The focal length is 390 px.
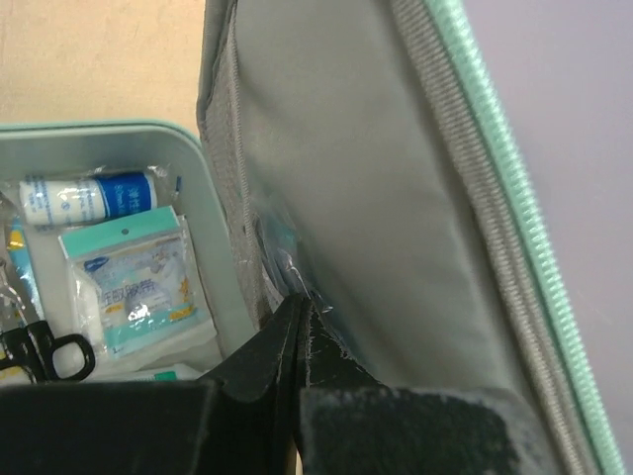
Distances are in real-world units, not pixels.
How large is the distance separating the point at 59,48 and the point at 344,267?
33.9cm

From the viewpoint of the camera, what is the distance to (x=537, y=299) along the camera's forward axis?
7.0 centimetres

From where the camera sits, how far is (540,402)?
0.251 ft

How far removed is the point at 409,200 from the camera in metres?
0.084

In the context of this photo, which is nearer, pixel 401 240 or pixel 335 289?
pixel 401 240

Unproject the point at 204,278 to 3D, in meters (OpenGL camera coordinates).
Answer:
(-0.098, -0.031, -0.319)

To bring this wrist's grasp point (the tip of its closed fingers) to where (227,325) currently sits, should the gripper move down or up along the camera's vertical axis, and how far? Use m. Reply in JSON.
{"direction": "down", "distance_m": 0.044}

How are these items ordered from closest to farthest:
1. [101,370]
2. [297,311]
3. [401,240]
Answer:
1. [401,240]
2. [297,311]
3. [101,370]

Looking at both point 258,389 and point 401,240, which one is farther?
point 401,240

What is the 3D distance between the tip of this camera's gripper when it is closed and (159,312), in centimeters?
17.3

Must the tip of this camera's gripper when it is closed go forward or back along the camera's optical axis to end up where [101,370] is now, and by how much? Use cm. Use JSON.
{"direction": "forward", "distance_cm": 11.1}

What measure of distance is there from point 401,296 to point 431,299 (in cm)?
1.0

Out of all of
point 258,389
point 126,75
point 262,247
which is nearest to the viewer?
point 258,389

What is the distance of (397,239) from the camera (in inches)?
3.60

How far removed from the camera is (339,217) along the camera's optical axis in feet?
0.349

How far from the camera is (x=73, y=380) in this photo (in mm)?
251

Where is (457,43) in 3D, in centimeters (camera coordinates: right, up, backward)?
(2.2, 3.3, -6.3)

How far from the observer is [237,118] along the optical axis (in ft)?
0.433

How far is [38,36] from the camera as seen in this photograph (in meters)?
0.305

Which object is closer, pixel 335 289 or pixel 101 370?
pixel 335 289

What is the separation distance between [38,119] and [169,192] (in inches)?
4.35

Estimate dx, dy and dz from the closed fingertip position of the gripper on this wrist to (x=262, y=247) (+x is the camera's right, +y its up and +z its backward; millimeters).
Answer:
(-16, 22, -4)

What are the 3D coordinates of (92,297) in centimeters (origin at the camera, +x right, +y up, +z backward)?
(-16.0, -3.9, -26.5)

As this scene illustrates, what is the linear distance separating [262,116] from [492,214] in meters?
0.079

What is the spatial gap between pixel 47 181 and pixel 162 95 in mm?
140

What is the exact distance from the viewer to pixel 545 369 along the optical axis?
2.89 inches

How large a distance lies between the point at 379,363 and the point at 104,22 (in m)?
0.381
